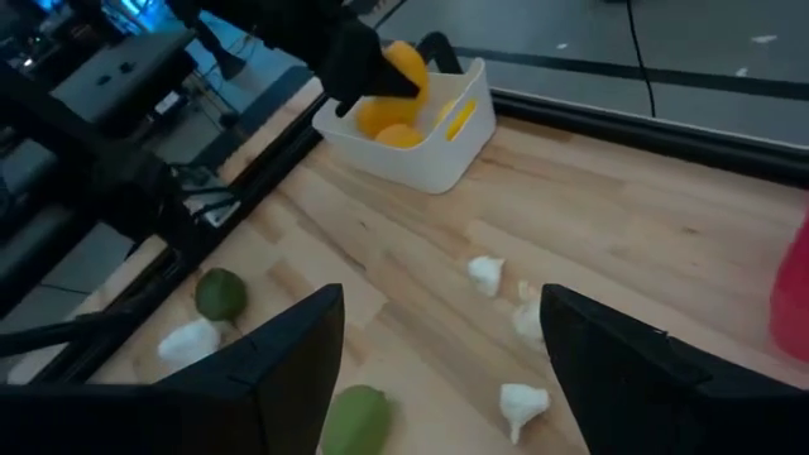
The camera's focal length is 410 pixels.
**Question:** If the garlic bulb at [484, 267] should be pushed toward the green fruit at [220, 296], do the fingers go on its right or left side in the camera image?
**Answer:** right

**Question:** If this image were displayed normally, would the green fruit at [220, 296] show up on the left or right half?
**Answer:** left

